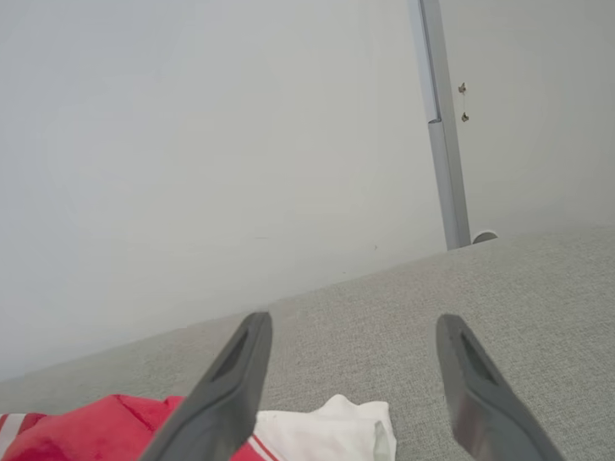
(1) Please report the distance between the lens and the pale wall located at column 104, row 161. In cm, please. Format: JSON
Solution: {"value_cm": 52.0}
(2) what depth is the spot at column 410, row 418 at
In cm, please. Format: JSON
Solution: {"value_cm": 23.1}
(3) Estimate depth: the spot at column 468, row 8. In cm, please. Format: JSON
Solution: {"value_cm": 52.5}
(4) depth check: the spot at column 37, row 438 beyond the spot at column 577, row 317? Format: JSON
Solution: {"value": false}
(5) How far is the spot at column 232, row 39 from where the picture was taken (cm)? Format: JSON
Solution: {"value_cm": 49.1}
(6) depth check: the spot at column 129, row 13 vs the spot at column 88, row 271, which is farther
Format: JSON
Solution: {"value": "spot at column 88, row 271"}
